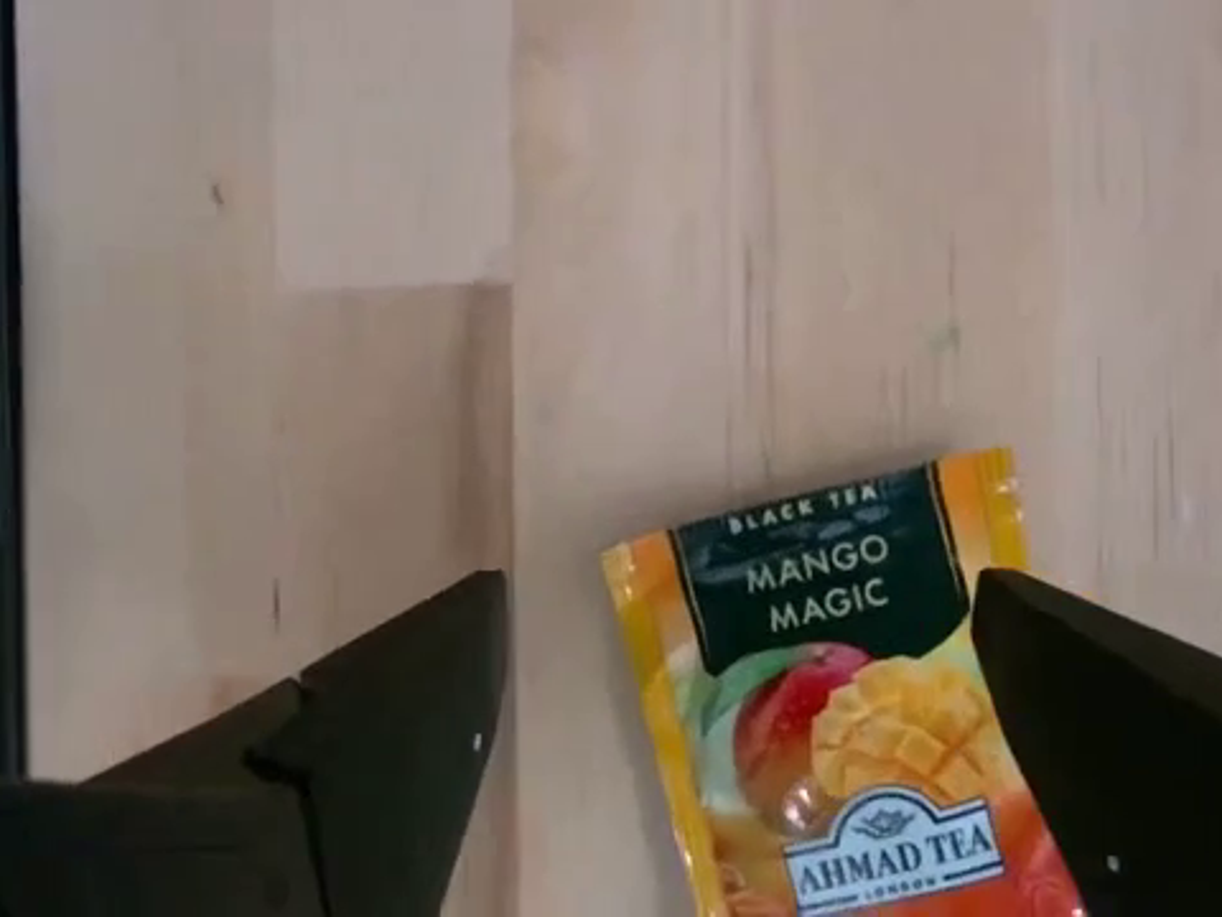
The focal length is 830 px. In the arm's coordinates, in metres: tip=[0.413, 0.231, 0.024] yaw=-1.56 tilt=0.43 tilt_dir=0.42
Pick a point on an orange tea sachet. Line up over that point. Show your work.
Orange tea sachet: at (856, 727)
Where the gripper would land: (777, 580)
Gap right in the image ≈ 0.013 m
Gap up in the image ≈ -0.023 m
Image right, in the arm's axes = (cos(yaw), sin(yaw)) = (cos(-1.56), sin(-1.56)) = (0.011, -1.000)
Image up, in the arm's axes = (-sin(yaw), cos(yaw)) = (1.000, 0.011)
Move = gap right × image right + gap up × image up = 0.013 × (0.011, -1.000) + (-0.023) × (1.000, 0.011) = (-0.023, -0.013) m
Goal = tip + move = (0.413, 0.231) + (-0.023, -0.013) = (0.390, 0.218) m
Distance to move = √((-0.023)² + (-0.013)²) = 0.026 m
Lined up to begin with (within 0.02 m)? 0.026 ≥ 0.02, so no
